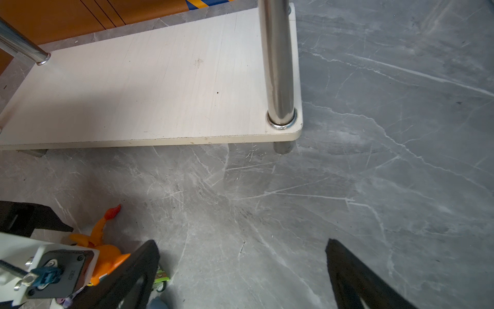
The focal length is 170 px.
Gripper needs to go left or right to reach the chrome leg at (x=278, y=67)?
right

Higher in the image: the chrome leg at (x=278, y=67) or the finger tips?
the chrome leg at (x=278, y=67)

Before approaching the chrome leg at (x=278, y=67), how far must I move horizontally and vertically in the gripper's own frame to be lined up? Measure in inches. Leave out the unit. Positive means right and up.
(0.9, 3.3)

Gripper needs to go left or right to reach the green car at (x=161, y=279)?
left

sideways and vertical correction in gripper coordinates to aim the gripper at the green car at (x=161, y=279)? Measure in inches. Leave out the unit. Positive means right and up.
(-3.5, -4.6)

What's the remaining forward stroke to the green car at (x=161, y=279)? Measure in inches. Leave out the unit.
1.9

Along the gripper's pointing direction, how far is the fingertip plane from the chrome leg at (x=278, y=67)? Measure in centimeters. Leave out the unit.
6.3

